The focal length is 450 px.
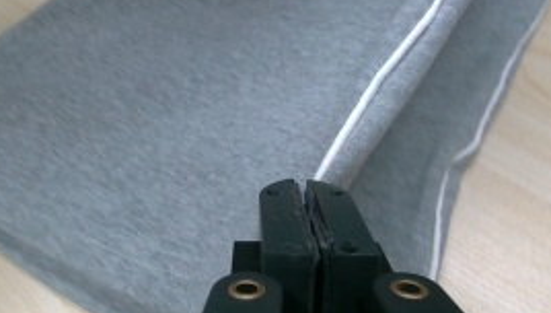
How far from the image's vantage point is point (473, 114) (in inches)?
7.90

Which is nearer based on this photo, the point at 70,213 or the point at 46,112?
the point at 70,213

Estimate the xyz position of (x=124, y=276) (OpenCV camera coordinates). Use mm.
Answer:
(-56, 44, 160)

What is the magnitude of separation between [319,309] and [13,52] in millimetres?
234

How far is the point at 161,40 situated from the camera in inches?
9.18

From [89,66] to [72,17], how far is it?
0.141ft

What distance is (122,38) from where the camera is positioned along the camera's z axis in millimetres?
237

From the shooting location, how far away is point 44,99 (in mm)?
217

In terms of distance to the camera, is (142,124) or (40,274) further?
(142,124)

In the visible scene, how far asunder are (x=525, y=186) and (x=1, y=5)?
300mm

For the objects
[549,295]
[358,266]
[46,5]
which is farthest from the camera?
[46,5]

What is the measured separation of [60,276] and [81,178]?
0.044 meters

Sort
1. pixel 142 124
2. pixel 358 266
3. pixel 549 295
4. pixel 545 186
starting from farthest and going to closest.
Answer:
pixel 142 124 > pixel 545 186 > pixel 549 295 > pixel 358 266

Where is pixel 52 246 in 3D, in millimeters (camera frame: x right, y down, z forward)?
(-89, 36, 172)

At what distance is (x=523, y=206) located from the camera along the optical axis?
0.175 meters

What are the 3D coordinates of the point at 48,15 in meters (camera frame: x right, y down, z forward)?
(-0.129, -0.080, 0.254)

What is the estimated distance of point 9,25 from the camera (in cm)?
25.9

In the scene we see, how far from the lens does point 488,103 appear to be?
0.663ft

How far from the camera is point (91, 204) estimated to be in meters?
0.181

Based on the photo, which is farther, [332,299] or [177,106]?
[177,106]

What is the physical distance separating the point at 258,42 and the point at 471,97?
103mm

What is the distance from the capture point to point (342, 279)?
7.5 centimetres

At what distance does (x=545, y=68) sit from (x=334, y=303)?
0.193m
